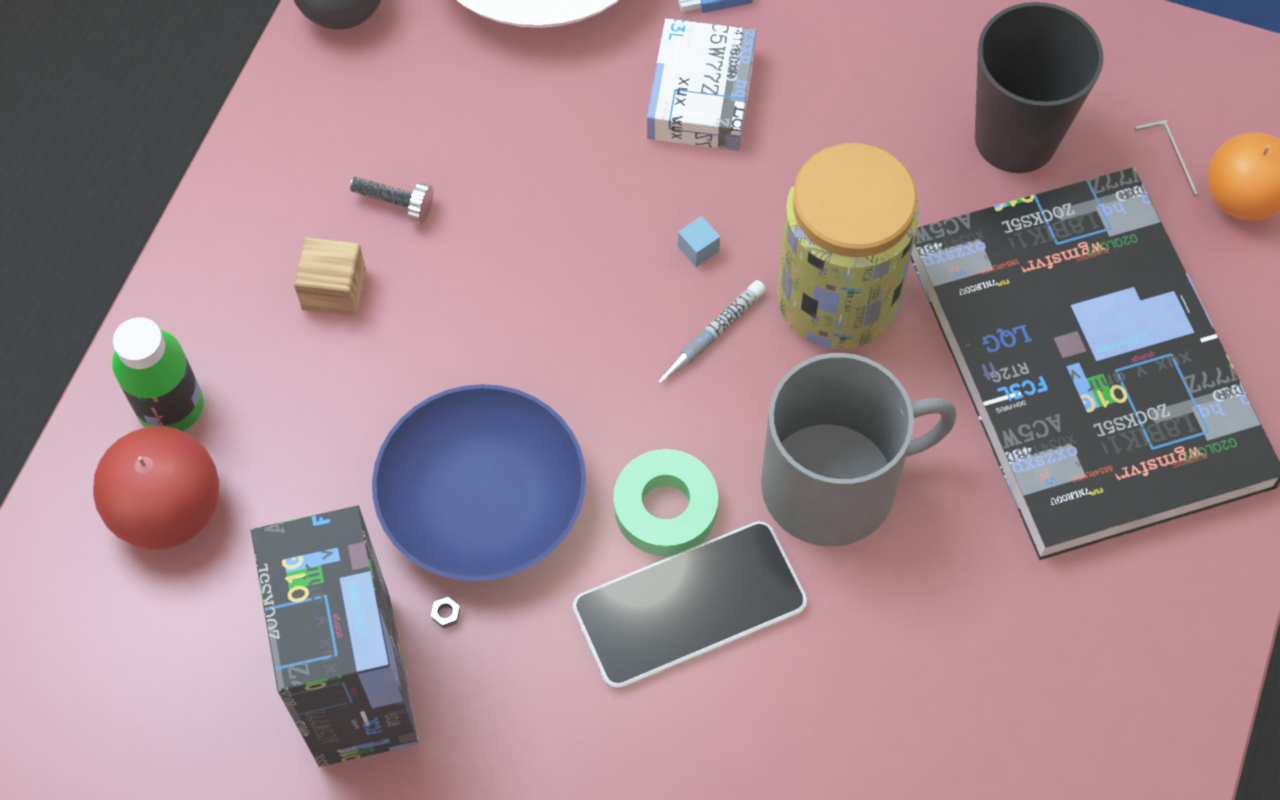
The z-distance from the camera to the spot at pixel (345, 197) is five feet.
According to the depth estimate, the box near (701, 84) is five feet from the camera.
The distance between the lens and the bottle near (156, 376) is four feet.
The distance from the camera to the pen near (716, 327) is five feet.
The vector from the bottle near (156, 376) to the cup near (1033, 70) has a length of two feet.
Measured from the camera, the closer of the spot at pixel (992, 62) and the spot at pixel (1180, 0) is the spot at pixel (992, 62).
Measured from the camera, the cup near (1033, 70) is five feet away.
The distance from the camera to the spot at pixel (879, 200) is four feet.
